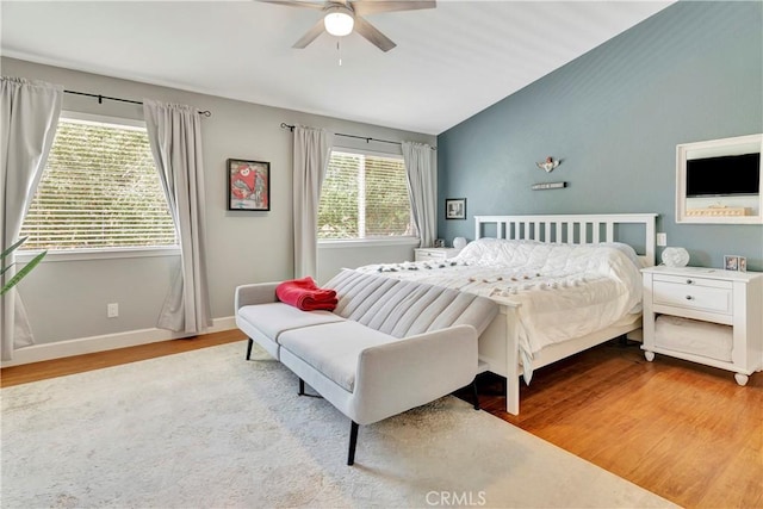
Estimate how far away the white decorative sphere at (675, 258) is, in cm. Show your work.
Endpoints: (661, 257), (690, 257)
Real size ~ 25.0 cm
Size in the image = 690 - 661 = 29 px
Focal length ~ 390 px
Distance from the camera = focal length * real size / size in the image = 390 * 25.0 / 29 = 336.2 cm
